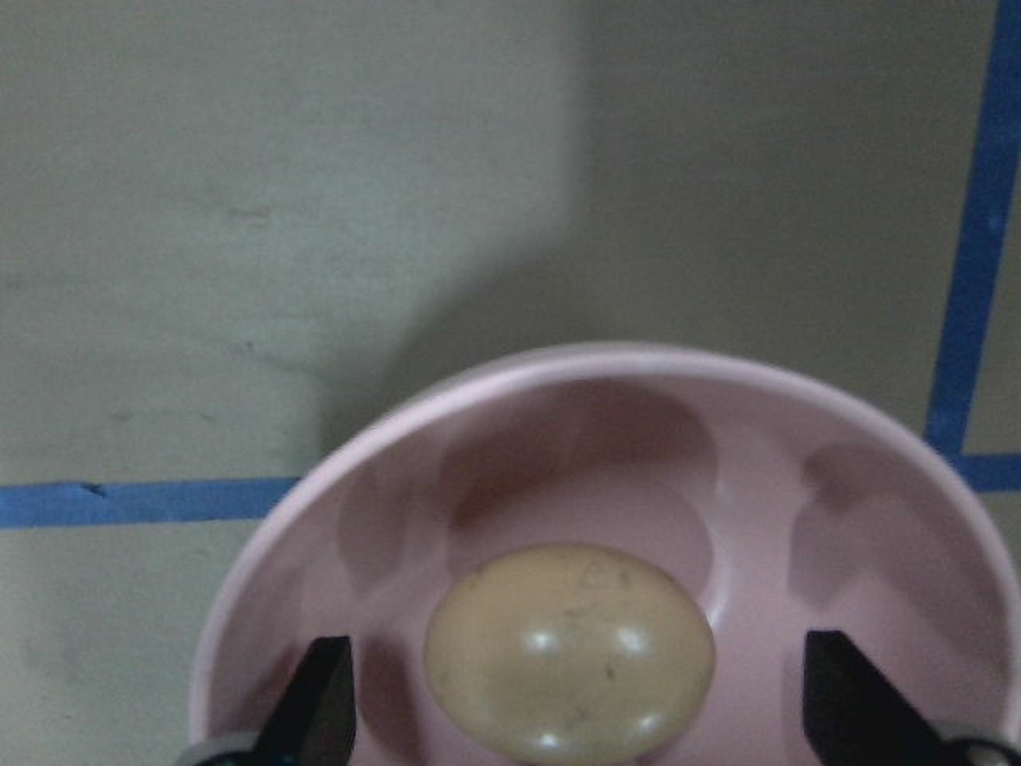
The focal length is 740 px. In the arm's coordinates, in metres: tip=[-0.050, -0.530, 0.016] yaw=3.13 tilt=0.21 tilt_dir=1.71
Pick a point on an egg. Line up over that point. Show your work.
Egg: pixel (571, 655)
Where the gripper would land: (563, 601)
Offset right in the image ≈ -0.003 m
Offset up in the image ≈ 0.023 m, after correcting for the viewing angle (in raw pixels, the point is below the landing spot)
Image right, in the arm's axes = (cos(yaw), sin(yaw)) = (cos(3.13), sin(3.13)) = (-1.000, 0.012)
Image up, in the arm's axes = (-sin(yaw), cos(yaw)) = (-0.012, -1.000)
Move = offset right · image right + offset up · image up = -0.003 · (-1.000, 0.012) + 0.023 · (-0.012, -1.000) = (0.003, -0.023) m
Goal = tip + move = (-0.050, -0.530) + (0.003, -0.023) = (-0.047, -0.553) m
Distance to move = √(0.003² + (-0.023)²) = 0.023 m
Lined up already (within 0.02 m)? 0.023 ≥ 0.02, so no
